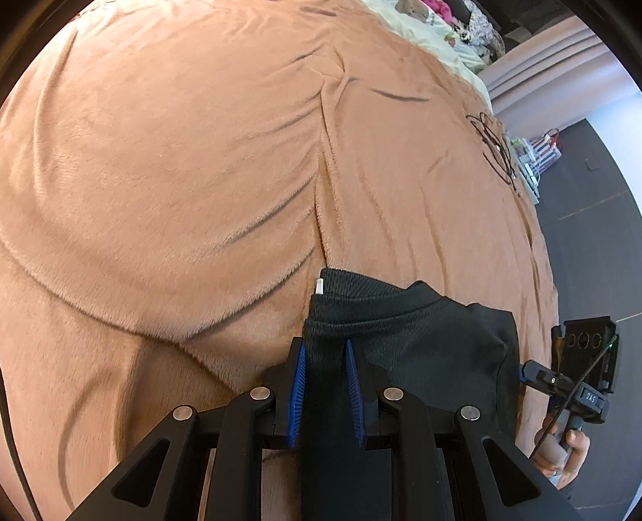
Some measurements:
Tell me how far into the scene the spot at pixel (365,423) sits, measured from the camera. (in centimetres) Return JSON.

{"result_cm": 6.1}

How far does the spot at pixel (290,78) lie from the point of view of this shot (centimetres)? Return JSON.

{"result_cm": 18.4}

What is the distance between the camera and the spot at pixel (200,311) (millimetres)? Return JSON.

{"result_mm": 92}

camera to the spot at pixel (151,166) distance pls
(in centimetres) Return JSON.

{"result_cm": 10.0}

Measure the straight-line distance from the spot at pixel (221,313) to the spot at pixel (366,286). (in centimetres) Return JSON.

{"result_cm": 7.4}

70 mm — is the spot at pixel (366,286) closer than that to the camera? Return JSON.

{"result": false}

